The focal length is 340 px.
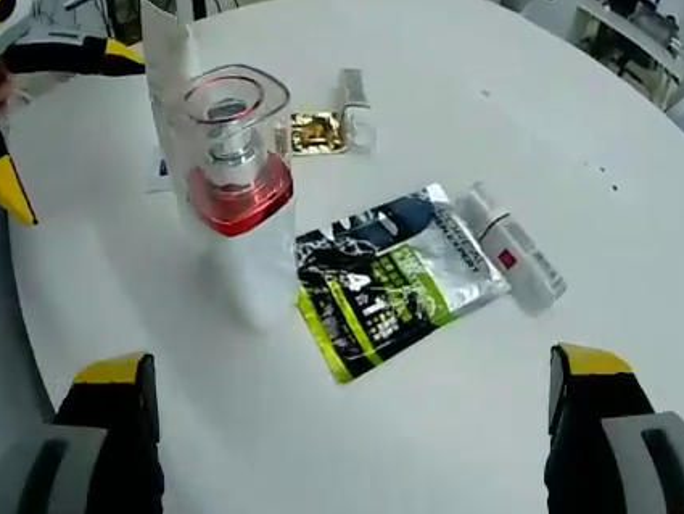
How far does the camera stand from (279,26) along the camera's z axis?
468mm

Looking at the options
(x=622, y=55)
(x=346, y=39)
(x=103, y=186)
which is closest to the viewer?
(x=103, y=186)

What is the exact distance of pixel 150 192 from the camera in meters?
0.28

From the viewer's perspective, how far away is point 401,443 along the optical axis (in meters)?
0.20

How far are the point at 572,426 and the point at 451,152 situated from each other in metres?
0.32

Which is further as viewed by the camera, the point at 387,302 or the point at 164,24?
the point at 387,302

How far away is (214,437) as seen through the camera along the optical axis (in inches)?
7.37

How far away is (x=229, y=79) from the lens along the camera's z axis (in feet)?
0.33

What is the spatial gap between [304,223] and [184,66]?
18.3cm

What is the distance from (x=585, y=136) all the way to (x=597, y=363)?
0.47 meters

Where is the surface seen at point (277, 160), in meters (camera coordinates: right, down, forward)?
(-0.025, -0.036, 0.124)

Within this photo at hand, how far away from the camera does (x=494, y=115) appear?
0.38m

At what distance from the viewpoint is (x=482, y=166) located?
0.33m

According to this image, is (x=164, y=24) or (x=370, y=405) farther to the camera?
(x=370, y=405)

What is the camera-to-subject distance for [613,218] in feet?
1.02

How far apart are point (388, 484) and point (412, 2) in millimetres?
839

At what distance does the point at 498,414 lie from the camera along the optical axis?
0.678 ft

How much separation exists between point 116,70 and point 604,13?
104.14 inches

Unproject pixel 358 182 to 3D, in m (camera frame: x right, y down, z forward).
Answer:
(0.014, -0.066, 0.301)

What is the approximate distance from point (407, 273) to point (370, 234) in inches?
1.73

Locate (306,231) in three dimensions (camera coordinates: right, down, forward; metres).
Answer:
(-0.028, -0.020, 0.271)

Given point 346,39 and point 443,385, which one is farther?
point 346,39

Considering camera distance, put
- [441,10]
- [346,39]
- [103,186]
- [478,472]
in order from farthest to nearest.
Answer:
[441,10] → [346,39] → [103,186] → [478,472]
